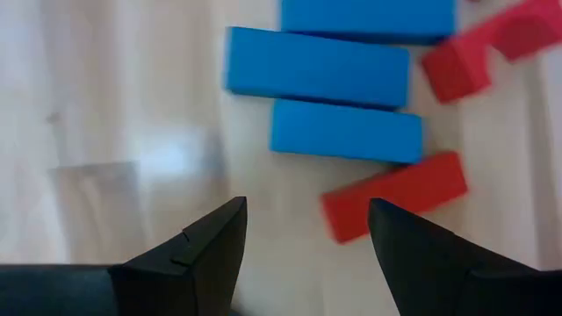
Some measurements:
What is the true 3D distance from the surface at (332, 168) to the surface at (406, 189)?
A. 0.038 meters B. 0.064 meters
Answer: A. 0.038 meters
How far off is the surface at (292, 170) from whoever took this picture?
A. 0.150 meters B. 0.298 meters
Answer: A. 0.150 meters
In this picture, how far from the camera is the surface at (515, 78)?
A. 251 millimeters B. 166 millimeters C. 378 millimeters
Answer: B. 166 millimeters
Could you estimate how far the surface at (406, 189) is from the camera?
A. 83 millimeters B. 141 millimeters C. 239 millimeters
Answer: B. 141 millimeters
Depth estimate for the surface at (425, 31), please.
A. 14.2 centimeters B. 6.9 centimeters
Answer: A. 14.2 centimeters
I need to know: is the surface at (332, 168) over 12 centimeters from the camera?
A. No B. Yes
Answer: B. Yes
